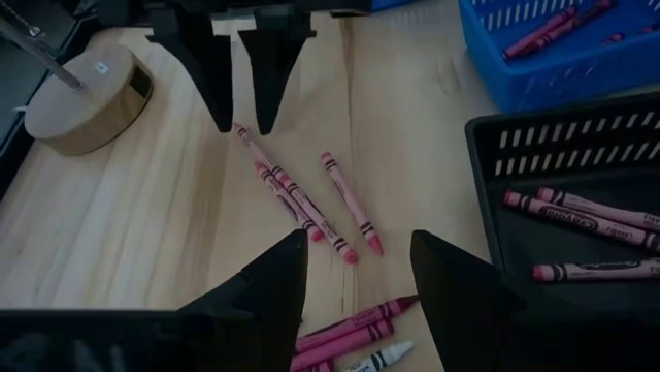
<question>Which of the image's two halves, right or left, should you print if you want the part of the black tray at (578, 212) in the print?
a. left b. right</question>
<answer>b</answer>
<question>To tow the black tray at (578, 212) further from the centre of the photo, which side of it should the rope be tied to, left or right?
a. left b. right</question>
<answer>b</answer>
